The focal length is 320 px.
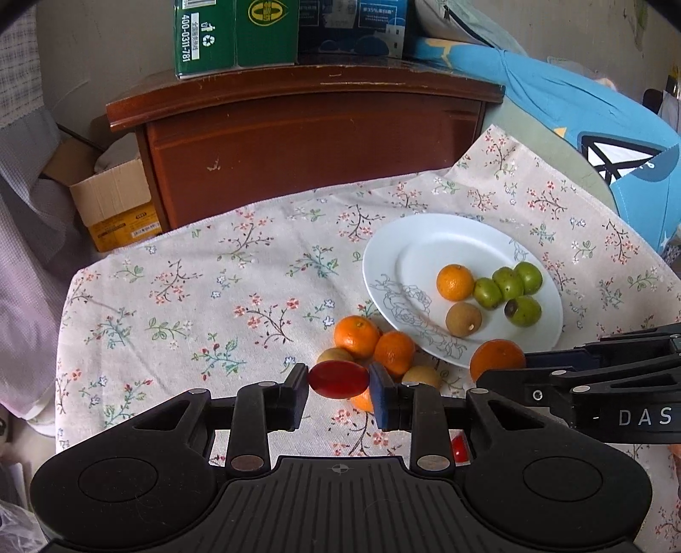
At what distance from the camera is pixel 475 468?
2.16 inches

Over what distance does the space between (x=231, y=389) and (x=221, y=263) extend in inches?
5.26

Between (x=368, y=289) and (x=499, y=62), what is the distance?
40.7 cm

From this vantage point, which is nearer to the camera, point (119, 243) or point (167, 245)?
point (167, 245)

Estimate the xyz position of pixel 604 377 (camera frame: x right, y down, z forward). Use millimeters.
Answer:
(108, 34, 94)

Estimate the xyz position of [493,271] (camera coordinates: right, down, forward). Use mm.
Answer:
(158, -24, 305)

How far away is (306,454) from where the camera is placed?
0.182 m

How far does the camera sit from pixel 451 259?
0.313m

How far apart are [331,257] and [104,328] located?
22.9 centimetres

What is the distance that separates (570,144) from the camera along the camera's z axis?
291 millimetres

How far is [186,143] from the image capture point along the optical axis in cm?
26.1

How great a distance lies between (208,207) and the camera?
0.322 m

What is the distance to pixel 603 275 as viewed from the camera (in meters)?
0.294

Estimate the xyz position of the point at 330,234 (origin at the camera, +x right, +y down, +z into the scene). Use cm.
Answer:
(-1.1, -6.3, 33.2)

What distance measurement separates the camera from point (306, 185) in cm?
36.2

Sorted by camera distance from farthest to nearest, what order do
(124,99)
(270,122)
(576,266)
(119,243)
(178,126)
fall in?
(119,243) → (576,266) → (270,122) → (178,126) → (124,99)

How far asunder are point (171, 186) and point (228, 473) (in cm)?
31.3

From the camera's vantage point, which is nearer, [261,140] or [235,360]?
[235,360]

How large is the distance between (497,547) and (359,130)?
380 millimetres

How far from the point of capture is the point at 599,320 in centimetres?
26.7

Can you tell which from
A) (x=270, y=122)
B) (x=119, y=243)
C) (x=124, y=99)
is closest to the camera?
(x=124, y=99)

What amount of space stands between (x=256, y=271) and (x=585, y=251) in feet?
1.290

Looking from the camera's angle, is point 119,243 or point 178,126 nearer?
point 178,126
